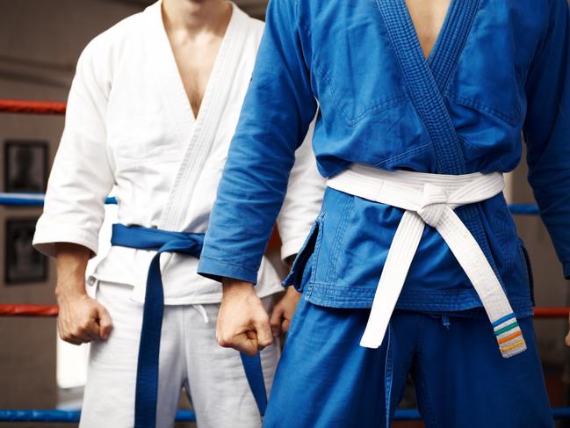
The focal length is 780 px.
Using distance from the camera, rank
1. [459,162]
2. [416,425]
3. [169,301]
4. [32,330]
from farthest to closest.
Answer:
[32,330] > [416,425] > [169,301] > [459,162]

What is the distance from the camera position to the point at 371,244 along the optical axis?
38.5 inches

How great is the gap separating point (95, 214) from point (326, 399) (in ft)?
2.15

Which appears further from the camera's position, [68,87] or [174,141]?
[68,87]

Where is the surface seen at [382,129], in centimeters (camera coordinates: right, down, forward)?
(12, -10, 95)

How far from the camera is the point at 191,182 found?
138 centimetres

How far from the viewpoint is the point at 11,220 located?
6.46m

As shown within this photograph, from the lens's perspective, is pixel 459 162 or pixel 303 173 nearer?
pixel 459 162

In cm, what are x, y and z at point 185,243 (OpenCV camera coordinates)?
(-17, 5, 137)

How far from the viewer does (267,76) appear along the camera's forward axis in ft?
3.51

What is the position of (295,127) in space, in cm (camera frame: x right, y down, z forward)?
(1, -12, 109)

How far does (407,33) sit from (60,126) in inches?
243

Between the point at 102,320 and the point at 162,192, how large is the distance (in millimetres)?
250

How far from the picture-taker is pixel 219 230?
1.06m

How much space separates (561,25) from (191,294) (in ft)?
2.44

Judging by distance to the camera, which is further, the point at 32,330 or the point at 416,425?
the point at 32,330

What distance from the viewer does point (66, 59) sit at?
6281mm

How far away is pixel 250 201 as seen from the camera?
3.45 feet

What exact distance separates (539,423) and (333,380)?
0.28 meters

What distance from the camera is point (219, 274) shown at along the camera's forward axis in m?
1.04

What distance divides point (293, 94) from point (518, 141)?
0.31m

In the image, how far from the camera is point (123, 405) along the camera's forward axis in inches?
53.2

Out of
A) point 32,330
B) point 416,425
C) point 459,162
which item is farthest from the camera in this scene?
point 32,330
